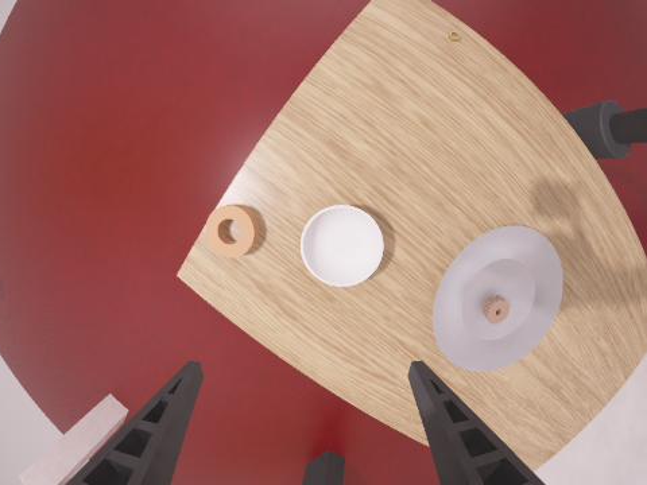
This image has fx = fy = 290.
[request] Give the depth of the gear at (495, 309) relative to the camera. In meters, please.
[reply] about 0.32 m
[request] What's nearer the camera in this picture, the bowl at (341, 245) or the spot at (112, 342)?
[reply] the bowl at (341, 245)
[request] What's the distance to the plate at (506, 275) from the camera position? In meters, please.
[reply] about 0.33 m
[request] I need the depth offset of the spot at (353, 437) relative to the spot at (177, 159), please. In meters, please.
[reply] about 0.23 m
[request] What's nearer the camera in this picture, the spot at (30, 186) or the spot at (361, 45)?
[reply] the spot at (361, 45)
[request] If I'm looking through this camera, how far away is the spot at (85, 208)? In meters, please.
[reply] about 1.38 m
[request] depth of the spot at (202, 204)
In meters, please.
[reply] about 1.30 m
